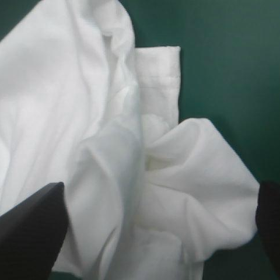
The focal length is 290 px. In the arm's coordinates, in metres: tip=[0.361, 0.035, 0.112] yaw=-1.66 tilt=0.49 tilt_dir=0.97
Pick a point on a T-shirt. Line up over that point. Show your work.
T-shirt: at (41, 104)
Going straight down, the gripper lands at: (181, 184)
Offset right in the image ≈ -0.090 m
Offset up in the image ≈ 0.037 m
Image right, in the arm's axes = (cos(yaw), sin(yaw)) = (cos(-1.66), sin(-1.66)) = (-0.089, -0.996)
Image up, in the arm's axes = (-sin(yaw), cos(yaw)) = (0.996, -0.089)
Move = offset right · image right + offset up · image up = -0.090 · (-0.089, -0.996) + 0.037 · (0.996, -0.089) = (0.045, 0.086) m
New position = tip + move = (0.361, 0.035) + (0.045, 0.086) = (0.406, 0.121) m
Length of the move = √(0.045² + 0.086²) = 0.097 m
Lined up before the move (within 0.02 m)? 0.097 ≥ 0.02, so no
